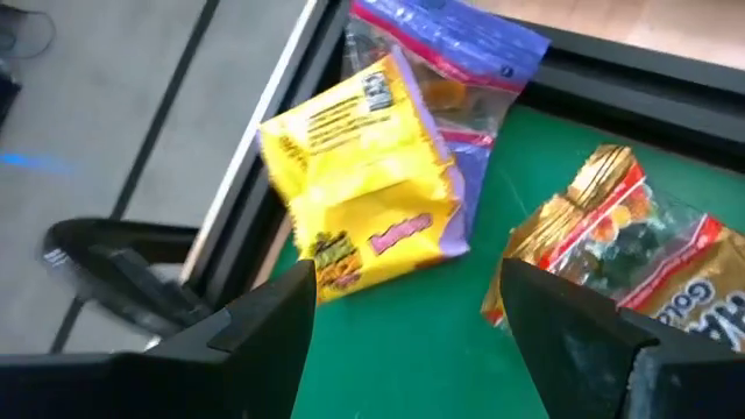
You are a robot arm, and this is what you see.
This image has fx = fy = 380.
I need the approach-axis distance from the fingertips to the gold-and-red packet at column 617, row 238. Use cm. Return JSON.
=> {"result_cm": 0.8}
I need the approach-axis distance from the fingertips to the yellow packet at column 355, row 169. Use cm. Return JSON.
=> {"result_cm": 3.5}
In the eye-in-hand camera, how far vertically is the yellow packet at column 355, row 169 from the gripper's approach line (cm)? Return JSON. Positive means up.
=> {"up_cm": 2.2}
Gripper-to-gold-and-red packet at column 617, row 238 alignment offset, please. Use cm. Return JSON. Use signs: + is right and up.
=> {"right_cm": 6.2, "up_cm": 0.8}
